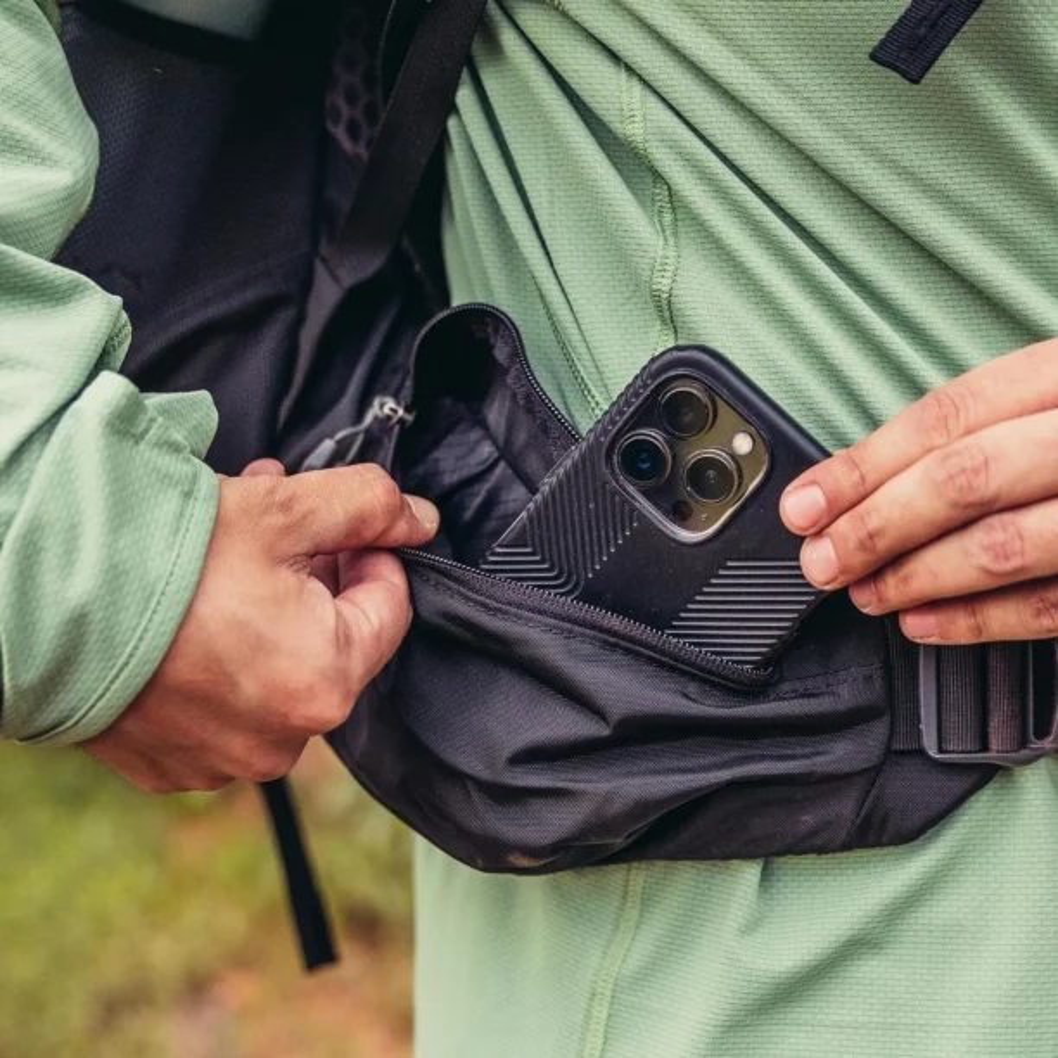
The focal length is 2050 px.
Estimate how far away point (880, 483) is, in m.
0.629
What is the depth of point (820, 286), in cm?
65.4
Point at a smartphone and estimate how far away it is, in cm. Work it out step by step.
Location: (676, 512)
Endpoints: (497, 574), (818, 446)
Size in pixels = sqrt((818 - 497)**2 + (574 - 446)**2) = 346 px
Physical size ~ 11.2 cm
Depth = focal length * physical size / size in pixels = 2050 * 11.2 / 346 = 66.4 cm
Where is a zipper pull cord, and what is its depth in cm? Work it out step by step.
Location: (356, 434)
Endpoints: (299, 472), (401, 405)
Size in pixels = sqrt((401 - 299)**2 + (472 - 405)**2) = 122 px
Physical size ~ 4.4 cm
Depth = focal length * physical size / size in pixels = 2050 * 4.4 / 122 = 73.9 cm
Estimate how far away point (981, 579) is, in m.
0.623
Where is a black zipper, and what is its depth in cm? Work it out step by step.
Location: (604, 618)
Endpoints: (396, 548), (770, 680)
Size in pixels = sqrt((770 - 396)**2 + (680 - 548)**2) = 397 px
Physical size ~ 12.8 cm
Depth = focal length * physical size / size in pixels = 2050 * 12.8 / 397 = 66.1 cm
